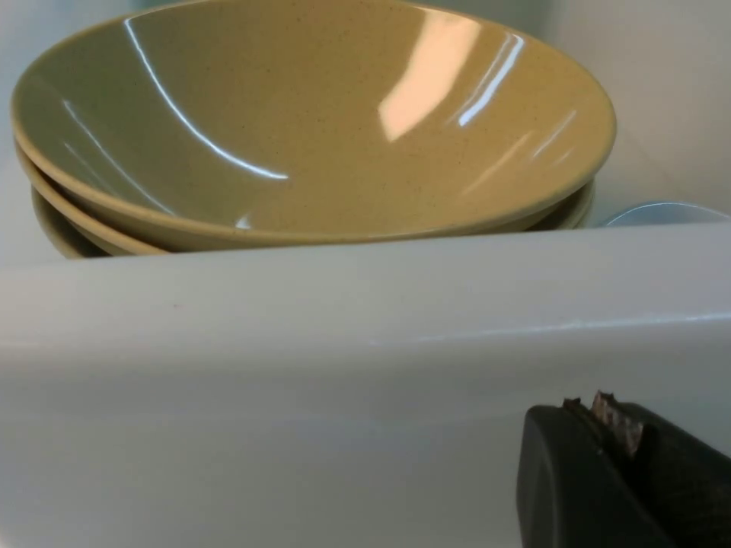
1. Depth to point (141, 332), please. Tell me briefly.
Close to 109 mm.
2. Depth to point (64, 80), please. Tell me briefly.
Close to 271 mm.
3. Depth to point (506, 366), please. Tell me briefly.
Close to 116 mm.
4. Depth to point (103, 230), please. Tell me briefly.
Close to 199 mm.
